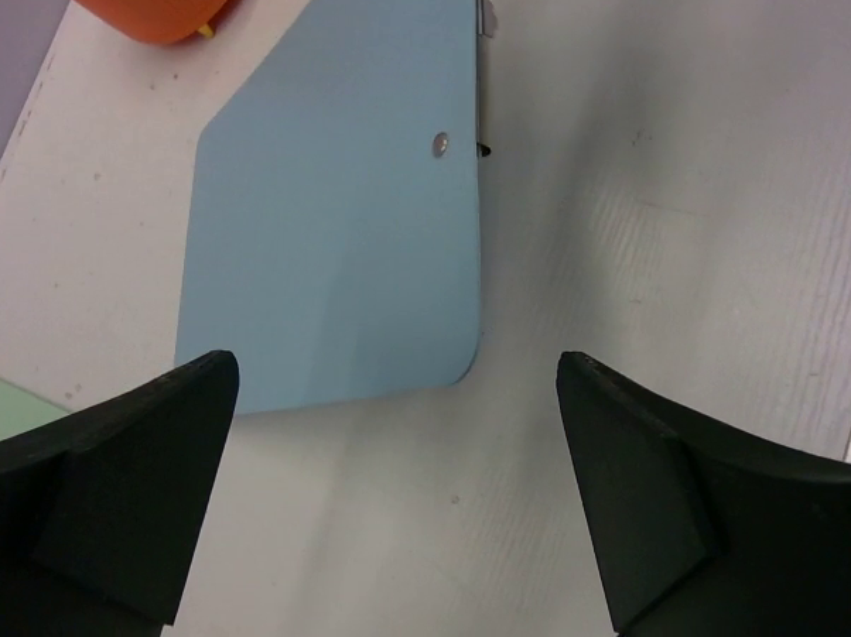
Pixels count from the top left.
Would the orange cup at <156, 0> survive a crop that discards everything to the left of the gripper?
no

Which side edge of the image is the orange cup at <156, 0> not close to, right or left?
right

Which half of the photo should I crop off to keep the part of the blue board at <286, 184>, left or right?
right

